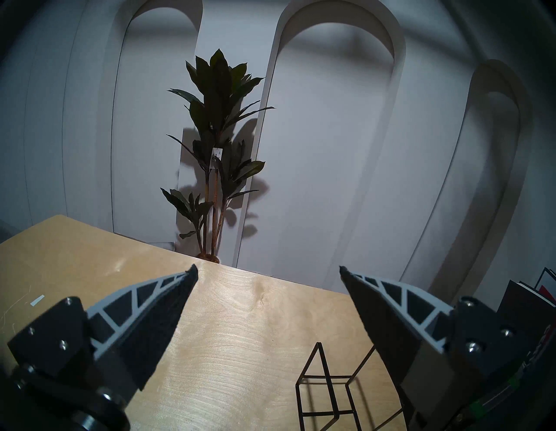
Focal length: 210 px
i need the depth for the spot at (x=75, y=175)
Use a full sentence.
In camera coordinates, the spot at (x=75, y=175) has a depth of 158.0 centimetres.
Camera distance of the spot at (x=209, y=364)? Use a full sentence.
Seen from the camera, the spot at (x=209, y=364) lies at a depth of 37.5 centimetres.
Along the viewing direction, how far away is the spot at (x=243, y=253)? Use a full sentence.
The spot at (x=243, y=253) appears at a camera distance of 185.2 centimetres.
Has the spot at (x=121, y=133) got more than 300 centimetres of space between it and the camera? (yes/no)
No
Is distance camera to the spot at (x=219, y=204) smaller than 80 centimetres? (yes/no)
No
